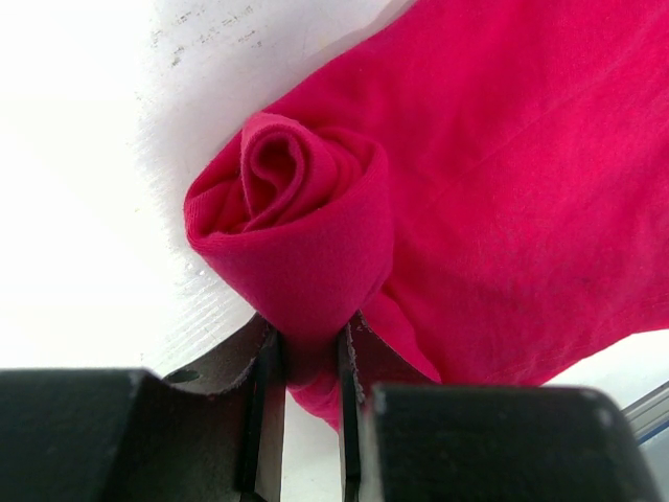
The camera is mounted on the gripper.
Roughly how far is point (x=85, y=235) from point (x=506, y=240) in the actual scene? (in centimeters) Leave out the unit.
16.4
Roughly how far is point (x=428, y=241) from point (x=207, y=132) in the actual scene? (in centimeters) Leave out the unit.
9.4
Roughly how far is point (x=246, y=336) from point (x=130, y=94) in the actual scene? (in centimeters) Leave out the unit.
7.5
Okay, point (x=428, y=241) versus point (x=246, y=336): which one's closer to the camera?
point (x=246, y=336)
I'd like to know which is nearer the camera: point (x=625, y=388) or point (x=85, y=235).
point (x=85, y=235)
